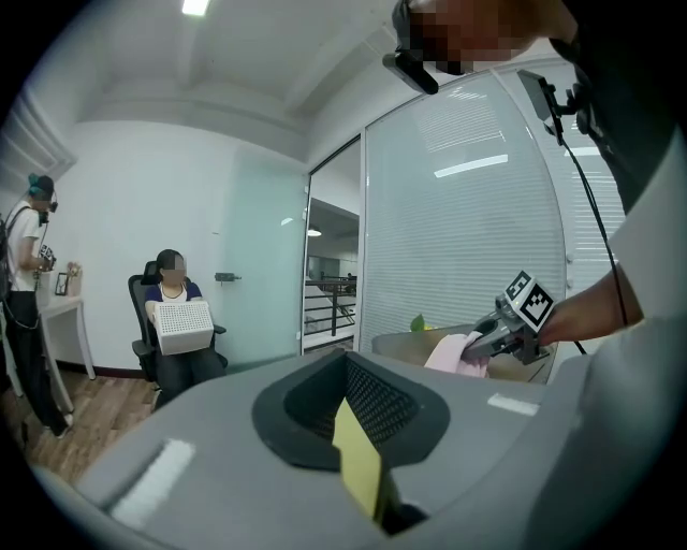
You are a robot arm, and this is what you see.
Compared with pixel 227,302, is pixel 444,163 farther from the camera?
no

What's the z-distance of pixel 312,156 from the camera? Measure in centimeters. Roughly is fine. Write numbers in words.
one hundred eighty-seven centimetres

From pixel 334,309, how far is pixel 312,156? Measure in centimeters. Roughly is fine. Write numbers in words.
two hundred twenty-four centimetres

